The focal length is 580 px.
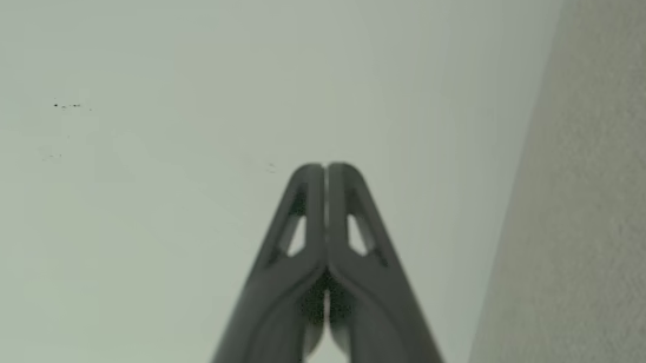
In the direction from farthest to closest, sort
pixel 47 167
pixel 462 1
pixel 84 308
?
pixel 84 308
pixel 47 167
pixel 462 1

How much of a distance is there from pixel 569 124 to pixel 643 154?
0.081m

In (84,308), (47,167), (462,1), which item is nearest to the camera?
(462,1)

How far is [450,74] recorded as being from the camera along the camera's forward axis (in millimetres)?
577

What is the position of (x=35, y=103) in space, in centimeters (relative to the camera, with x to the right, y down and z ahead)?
(-30.0, -8.2, 59.7)

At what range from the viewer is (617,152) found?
26.2 cm

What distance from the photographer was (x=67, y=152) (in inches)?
24.70

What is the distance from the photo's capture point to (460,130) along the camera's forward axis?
60.6 centimetres

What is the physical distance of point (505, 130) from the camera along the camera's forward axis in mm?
599

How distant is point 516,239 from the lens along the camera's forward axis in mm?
421

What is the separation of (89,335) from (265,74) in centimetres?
44.4

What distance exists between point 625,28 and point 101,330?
0.717 meters

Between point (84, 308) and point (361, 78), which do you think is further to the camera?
point (84, 308)

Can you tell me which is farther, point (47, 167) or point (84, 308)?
point (84, 308)

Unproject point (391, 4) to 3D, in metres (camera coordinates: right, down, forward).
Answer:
(0.067, -0.172, 0.548)

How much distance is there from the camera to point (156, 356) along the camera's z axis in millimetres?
798

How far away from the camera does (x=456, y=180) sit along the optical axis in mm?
636

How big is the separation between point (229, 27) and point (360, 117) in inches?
6.35

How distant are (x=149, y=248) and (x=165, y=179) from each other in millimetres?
101

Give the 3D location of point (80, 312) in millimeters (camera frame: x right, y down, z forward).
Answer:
(-312, 169, 751)

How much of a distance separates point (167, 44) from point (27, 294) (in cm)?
39.2

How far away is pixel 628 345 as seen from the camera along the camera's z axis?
25.5 cm
